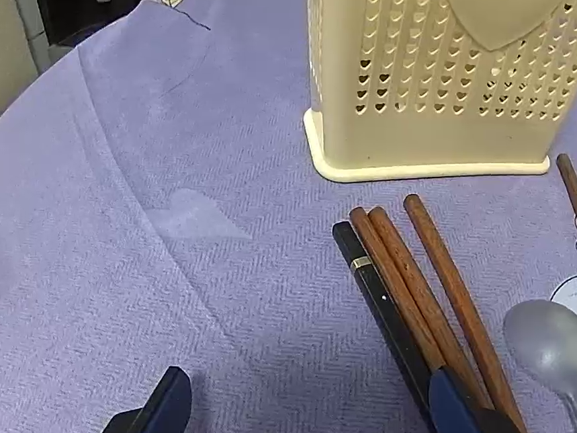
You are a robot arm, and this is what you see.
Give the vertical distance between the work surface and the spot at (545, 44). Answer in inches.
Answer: 2.9 in
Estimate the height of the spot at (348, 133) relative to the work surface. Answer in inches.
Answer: 0.9 in
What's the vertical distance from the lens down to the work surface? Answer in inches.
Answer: 5.0 in
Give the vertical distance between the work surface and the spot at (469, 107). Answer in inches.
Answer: 1.5 in
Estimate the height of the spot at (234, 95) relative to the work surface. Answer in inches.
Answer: 0.0 in
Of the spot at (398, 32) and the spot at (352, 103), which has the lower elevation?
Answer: the spot at (352, 103)
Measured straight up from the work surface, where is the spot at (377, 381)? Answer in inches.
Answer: 0.0 in
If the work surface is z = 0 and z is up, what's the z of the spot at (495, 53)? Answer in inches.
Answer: 2.6 in
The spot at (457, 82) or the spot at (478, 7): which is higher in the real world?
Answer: the spot at (478, 7)
